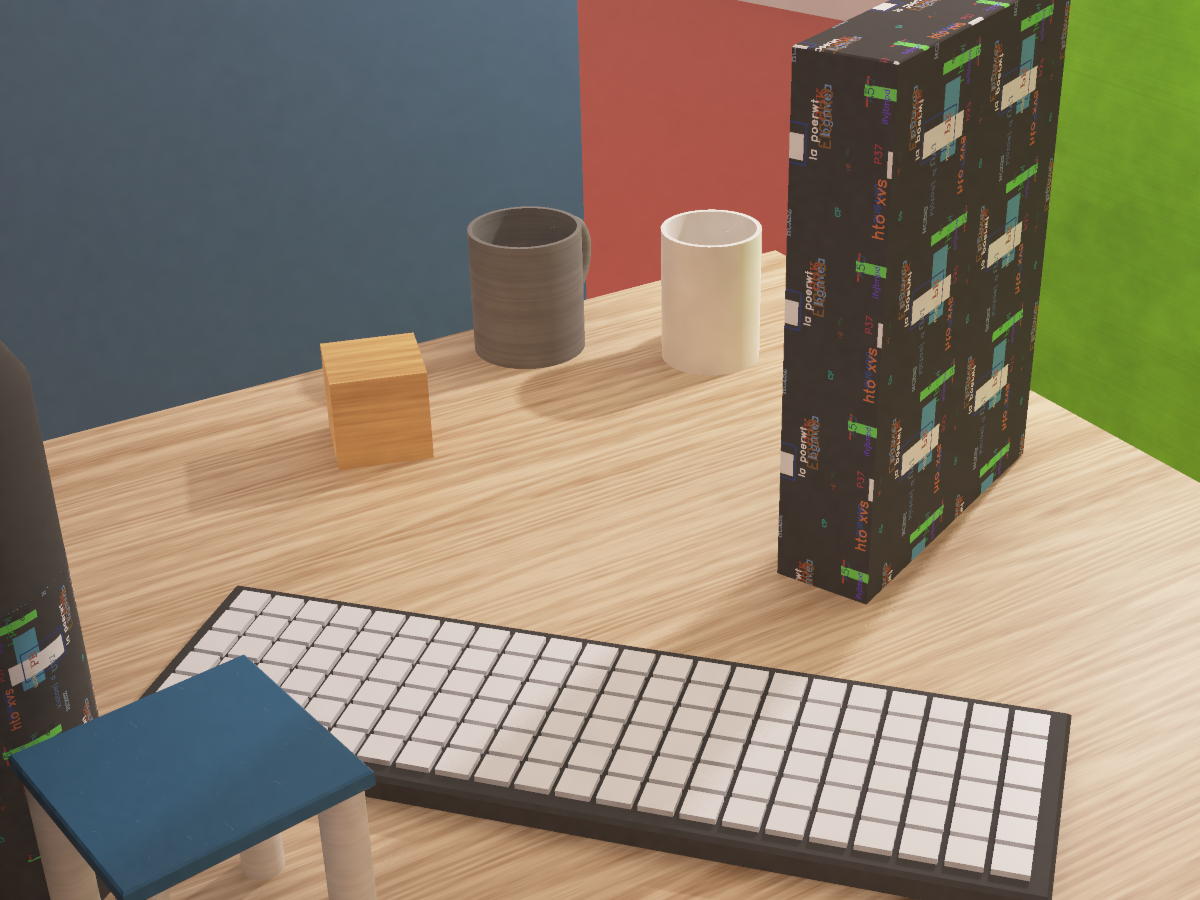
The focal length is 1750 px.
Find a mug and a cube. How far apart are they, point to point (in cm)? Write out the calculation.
Mug: pixel (710, 291), depth ≈ 114.0 cm
Cube: pixel (377, 401), depth ≈ 105.3 cm
Difference across the image ≈ 21.8 cm
Depth difference = 114.0 - 105.3 = 8.7 cm
Total distance = √(difference across the image² + depth difference²) = √(21.8² + 8.7²) = 23.5 cm
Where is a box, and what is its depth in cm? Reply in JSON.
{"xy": [911, 274], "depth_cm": 85.9}
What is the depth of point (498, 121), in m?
1.556
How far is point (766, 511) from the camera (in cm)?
101.3
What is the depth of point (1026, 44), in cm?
89.8
